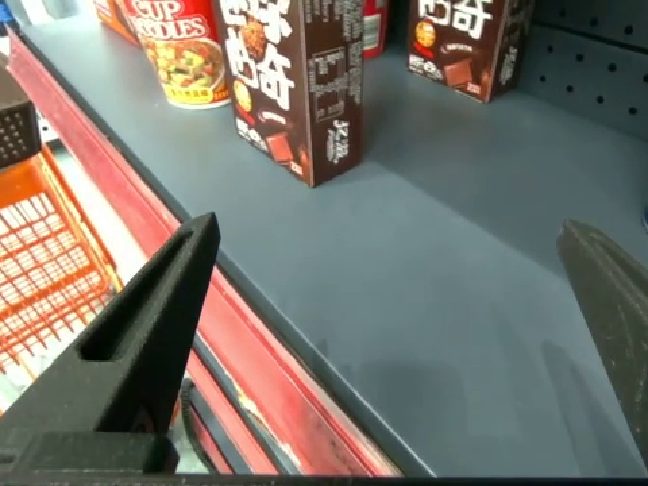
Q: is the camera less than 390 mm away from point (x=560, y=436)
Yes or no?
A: Yes.
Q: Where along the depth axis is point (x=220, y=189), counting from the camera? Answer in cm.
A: Its depth is about 29.0 cm.
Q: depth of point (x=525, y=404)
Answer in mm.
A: Approximately 179 mm.
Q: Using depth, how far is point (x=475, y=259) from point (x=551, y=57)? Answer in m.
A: 0.207 m
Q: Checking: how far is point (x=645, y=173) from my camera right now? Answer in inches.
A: Point (x=645, y=173) sits about 10.8 in away.
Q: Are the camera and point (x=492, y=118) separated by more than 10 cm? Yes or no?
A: Yes.
